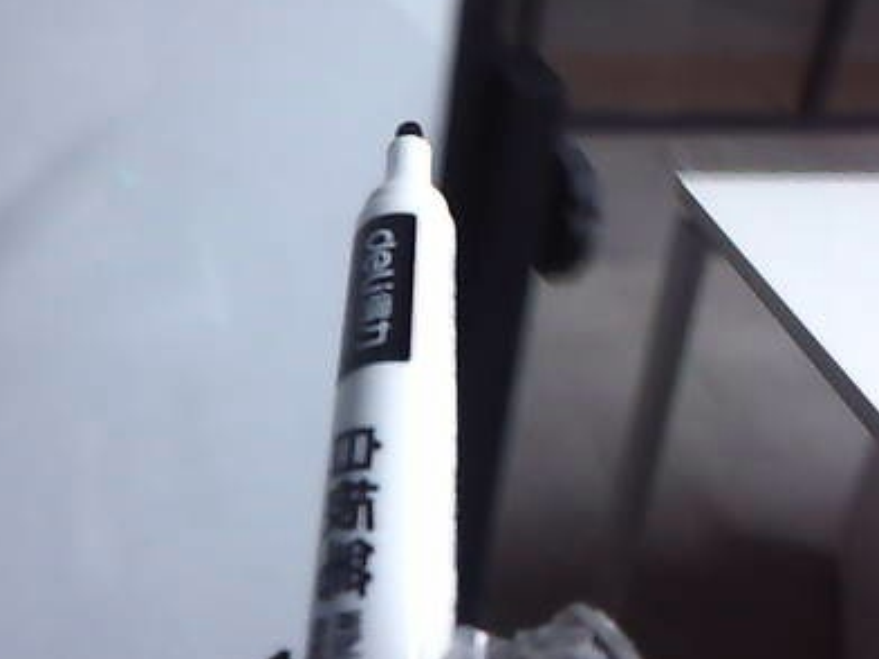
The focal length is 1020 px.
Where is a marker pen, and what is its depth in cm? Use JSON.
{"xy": [384, 597], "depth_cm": 9.8}
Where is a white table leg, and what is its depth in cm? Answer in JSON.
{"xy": [687, 243], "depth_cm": 127.8}
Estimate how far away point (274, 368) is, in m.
0.356
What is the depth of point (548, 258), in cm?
34.7
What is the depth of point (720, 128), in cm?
342.4
